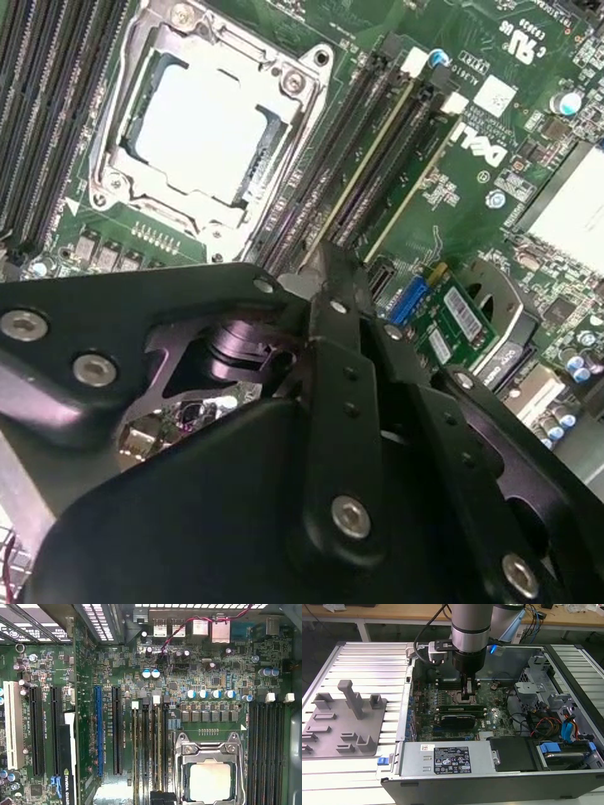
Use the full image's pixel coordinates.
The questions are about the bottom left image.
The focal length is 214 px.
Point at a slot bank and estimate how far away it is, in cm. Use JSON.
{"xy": [265, 759], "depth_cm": 22.7}
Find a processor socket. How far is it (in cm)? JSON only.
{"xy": [209, 781], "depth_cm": 22.2}
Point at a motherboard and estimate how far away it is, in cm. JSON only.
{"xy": [111, 673], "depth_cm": 21.8}
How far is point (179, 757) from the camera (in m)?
0.225
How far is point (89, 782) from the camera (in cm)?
17.8
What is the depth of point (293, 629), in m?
0.224
